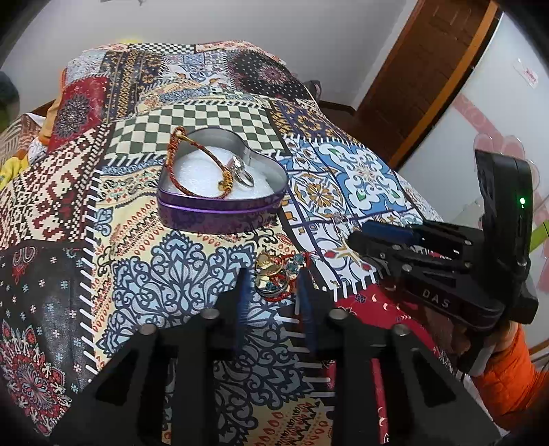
1. Camera-to-purple heart-shaped tin at column 220, row 209 range?
135 mm.
2. From the camera, how far is point column 374, row 322?
118 mm.
3. Please report the distance between the lens and the brown door at column 422, row 75.
1115 mm.
4. What distance is point column 255, row 100 from the camera at?
288 mm.
5. Guess how far point column 280, row 134 is from the lens.
261 mm.
6. Is point column 198, row 184 out past 90 mm from the camera?
Yes.
